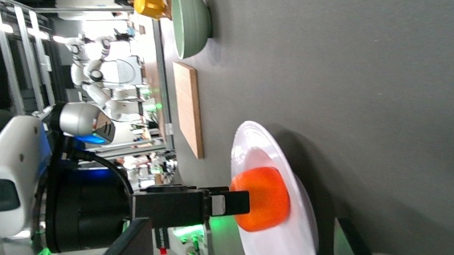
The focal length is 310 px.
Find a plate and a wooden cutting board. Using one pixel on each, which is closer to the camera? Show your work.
Plate: at (280, 252), depth ~ 35.5 cm
Wooden cutting board: at (186, 81), depth ~ 82.1 cm
Depths: 35.5 < 82.1
Closer to the camera: plate
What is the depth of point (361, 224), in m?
0.230
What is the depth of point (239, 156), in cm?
39.4
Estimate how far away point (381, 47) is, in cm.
19.1
